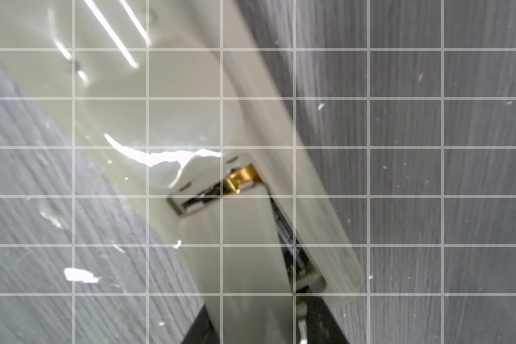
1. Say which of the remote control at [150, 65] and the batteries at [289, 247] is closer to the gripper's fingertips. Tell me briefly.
The batteries sits closer.
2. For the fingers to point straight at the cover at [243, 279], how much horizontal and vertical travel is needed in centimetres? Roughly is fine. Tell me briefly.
1 cm to the left and 2 cm up to line up with the cover at [243, 279].
